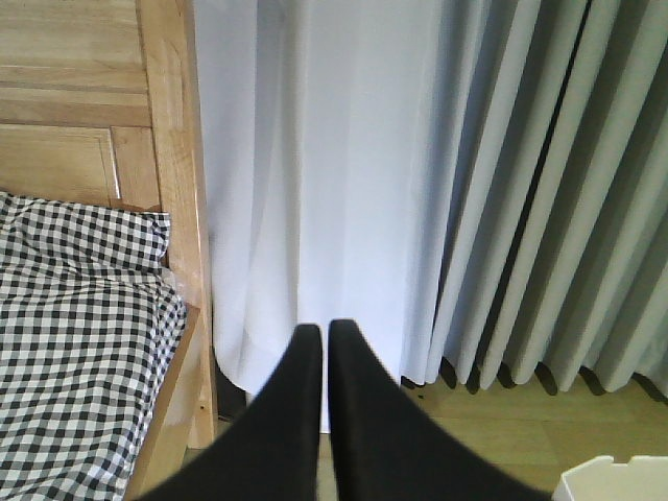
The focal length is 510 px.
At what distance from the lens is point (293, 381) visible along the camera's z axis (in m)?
0.09

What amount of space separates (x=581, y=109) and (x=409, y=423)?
3.516 feet

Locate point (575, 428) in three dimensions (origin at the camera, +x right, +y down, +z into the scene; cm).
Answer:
(62.6, 49.2, 129.4)

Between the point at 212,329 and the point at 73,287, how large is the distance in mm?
401

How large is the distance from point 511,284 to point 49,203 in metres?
0.95

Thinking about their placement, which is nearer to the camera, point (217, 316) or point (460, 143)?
point (460, 143)

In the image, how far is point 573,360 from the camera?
51.80 inches

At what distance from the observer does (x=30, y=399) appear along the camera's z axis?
2.036ft

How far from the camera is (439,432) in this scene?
0.07 metres

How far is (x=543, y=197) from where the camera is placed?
1.07 m

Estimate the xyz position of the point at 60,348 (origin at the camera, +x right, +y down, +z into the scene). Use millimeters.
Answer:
(-341, 154, 679)

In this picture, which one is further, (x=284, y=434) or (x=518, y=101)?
(x=518, y=101)

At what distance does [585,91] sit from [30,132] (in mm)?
976

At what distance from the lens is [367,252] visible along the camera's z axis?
1.01 meters

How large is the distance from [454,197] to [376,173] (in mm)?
236

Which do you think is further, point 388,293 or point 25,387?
point 388,293

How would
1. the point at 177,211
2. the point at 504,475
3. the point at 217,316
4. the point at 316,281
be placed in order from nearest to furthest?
the point at 504,475 < the point at 177,211 < the point at 316,281 < the point at 217,316

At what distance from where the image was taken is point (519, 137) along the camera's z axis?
1057mm

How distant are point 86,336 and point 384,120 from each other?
0.58 metres

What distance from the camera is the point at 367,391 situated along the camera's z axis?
8.7 cm

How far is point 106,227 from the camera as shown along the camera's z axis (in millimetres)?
860

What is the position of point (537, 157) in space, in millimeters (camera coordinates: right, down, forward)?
(427, -145, 1039)

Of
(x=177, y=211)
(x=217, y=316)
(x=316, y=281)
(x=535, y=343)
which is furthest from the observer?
(x=535, y=343)
